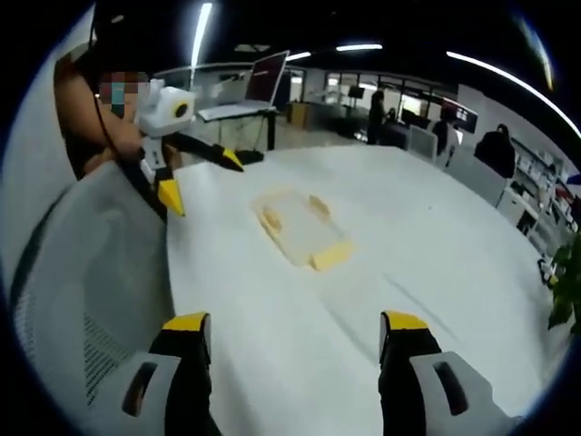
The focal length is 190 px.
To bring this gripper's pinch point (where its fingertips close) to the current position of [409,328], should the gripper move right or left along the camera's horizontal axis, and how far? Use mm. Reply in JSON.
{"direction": "right", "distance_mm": 49}

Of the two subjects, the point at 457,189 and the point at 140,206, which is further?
the point at 457,189

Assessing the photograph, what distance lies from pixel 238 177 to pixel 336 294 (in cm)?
37.3

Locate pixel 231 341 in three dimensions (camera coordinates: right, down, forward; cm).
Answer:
(-6.5, 12.6, 16.8)

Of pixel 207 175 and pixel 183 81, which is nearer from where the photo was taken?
pixel 207 175

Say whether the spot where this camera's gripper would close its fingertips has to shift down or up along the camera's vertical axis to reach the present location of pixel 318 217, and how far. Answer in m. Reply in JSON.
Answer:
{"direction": "up", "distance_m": 0.065}

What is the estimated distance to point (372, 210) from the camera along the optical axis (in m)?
0.39

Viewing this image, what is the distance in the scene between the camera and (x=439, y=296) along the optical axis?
0.709 feet

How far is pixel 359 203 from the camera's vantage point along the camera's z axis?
1.340 ft

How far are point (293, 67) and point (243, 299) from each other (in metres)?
6.21

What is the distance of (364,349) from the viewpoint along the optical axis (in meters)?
0.17

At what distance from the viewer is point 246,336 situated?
17.5 cm

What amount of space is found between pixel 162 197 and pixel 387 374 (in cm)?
25.8

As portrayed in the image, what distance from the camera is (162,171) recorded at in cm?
19.3

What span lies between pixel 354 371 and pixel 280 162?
556 millimetres

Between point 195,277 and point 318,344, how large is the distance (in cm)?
17.5

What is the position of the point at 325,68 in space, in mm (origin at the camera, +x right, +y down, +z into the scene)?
(926, -4416, 4130)

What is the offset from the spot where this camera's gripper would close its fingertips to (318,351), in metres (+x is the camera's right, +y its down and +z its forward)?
(0.015, 0.079, 0.039)

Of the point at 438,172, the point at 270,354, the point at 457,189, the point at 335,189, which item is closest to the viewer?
the point at 270,354

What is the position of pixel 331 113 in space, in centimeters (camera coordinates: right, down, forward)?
(103.5, -291.3, 447.6)

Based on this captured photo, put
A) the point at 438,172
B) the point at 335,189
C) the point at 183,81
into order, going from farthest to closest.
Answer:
the point at 183,81 → the point at 438,172 → the point at 335,189

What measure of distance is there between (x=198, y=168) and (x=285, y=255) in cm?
42.4

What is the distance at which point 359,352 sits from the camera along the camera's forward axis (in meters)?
0.17

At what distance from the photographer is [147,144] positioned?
190mm

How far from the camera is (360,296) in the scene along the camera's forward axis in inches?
8.83

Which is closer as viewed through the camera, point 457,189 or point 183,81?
point 457,189

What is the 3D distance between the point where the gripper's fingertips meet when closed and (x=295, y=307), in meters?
0.09
